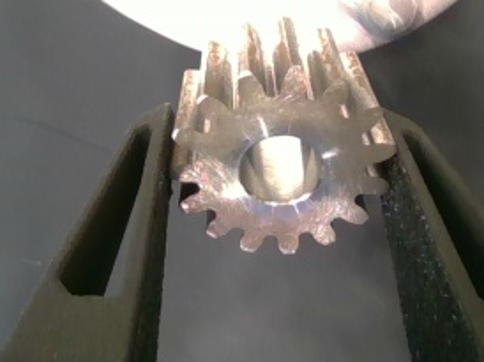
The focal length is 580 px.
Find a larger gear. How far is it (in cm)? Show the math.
Pixel: (281, 135)
Opposite edges: (176, 160), (382, 117)
Apparent span = sqrt((382 - 176)^2 + (160 - 117)^2) = 210 px
True span ≈ 3.8 cm
Depth = focal length * true span / apparent span = 580 * 3.8 / 210 = 10.5 cm
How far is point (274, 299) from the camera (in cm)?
21.8
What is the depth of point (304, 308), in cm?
21.8
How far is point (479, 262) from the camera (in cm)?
8.7
